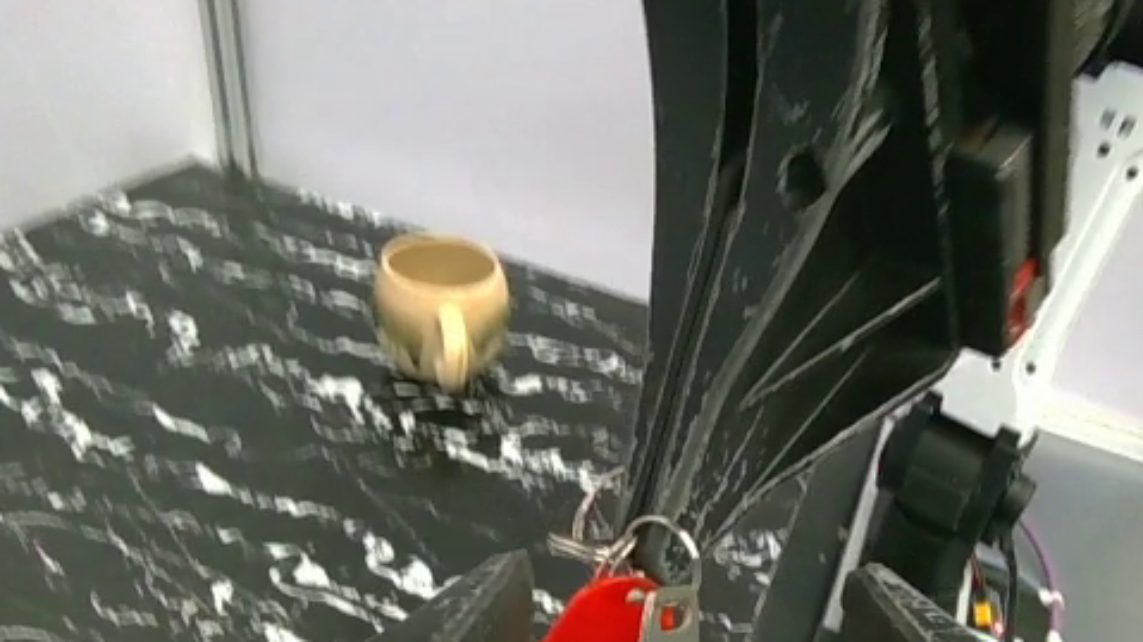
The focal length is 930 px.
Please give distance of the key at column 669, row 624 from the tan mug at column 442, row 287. Around 60 cm.
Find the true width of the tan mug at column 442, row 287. Around 9 cm.
